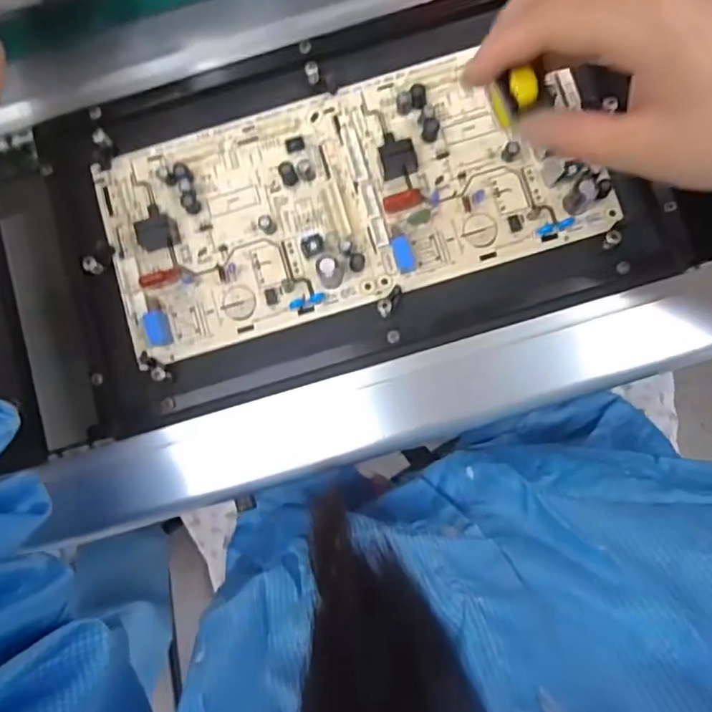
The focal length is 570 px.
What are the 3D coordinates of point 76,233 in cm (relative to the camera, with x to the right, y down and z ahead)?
(-16.4, -7.2, 33.7)

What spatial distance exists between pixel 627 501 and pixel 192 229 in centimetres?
27.9

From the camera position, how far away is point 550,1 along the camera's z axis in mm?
210

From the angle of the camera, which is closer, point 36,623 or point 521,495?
point 36,623

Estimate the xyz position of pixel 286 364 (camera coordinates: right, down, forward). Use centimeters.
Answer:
(-4.0, 0.5, 33.1)

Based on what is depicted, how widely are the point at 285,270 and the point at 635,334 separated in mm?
377

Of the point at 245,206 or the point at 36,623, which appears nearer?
the point at 36,623

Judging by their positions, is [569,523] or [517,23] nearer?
[517,23]

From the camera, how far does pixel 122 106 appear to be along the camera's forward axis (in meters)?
0.35

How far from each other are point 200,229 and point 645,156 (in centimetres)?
23.6

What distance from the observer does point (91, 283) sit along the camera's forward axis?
33.1 cm

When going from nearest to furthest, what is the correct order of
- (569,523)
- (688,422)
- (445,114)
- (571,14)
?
1. (571,14)
2. (569,523)
3. (445,114)
4. (688,422)

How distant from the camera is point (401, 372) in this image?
2.045 ft

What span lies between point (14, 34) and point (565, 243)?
35.5 cm

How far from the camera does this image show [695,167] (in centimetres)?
21.1

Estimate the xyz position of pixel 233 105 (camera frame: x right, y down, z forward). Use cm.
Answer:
(-7.8, -16.0, 36.5)

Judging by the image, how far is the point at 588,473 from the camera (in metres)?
0.32

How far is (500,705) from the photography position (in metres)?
0.19

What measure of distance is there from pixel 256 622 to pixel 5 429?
14.1 cm

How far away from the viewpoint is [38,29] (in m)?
0.36

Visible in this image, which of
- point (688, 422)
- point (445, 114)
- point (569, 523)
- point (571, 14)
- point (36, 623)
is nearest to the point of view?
point (571, 14)

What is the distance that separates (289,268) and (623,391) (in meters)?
0.35

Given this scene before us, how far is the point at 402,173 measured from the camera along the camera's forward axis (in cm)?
33.7
